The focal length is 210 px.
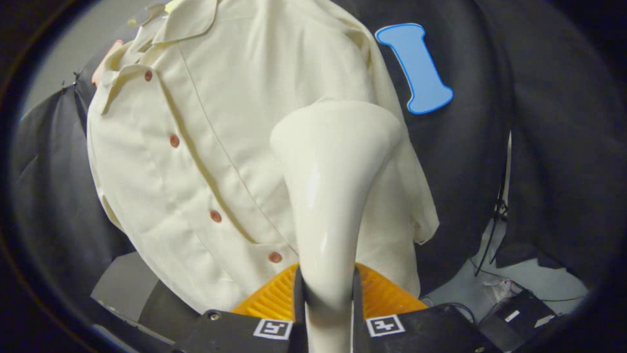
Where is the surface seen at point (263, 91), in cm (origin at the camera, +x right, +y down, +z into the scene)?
(-4.6, -8.7, 17.3)

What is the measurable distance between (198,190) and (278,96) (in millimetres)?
133

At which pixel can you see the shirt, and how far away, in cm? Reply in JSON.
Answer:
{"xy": [209, 130], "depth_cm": 18.2}

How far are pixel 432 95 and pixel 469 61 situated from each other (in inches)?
9.20

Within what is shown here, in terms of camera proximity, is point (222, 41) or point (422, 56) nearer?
point (222, 41)

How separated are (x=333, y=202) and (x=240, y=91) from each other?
0.470 ft

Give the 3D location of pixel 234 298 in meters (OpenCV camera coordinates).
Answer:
(-0.117, 0.199, 0.241)

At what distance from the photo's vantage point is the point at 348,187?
0.393 ft

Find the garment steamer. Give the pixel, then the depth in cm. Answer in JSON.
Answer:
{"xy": [331, 194], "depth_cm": 11.8}

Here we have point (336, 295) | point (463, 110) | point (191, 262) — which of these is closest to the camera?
point (336, 295)

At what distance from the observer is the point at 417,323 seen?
5.4cm

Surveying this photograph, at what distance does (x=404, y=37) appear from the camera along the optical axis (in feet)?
1.346

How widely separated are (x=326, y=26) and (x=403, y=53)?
40.2 centimetres

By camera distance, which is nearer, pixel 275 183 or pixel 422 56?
pixel 275 183

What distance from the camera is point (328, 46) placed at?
0.546 feet

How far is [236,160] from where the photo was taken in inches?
7.48

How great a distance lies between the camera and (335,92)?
0.178m

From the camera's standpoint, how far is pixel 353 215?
0.119 m

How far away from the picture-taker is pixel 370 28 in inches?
16.20
